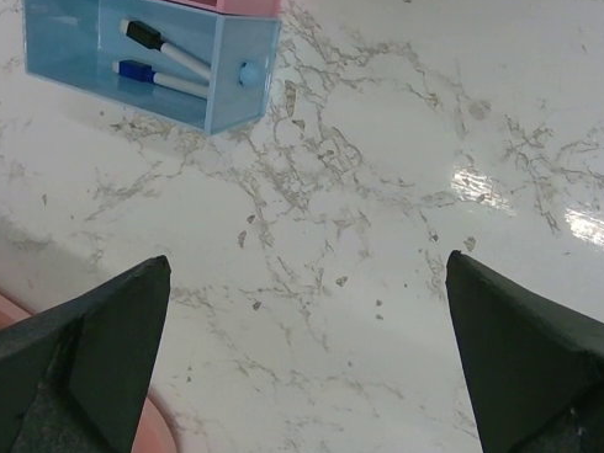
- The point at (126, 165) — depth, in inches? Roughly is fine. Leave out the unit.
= 17
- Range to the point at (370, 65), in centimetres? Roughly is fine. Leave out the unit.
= 33
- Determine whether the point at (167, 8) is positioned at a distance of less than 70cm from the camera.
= yep
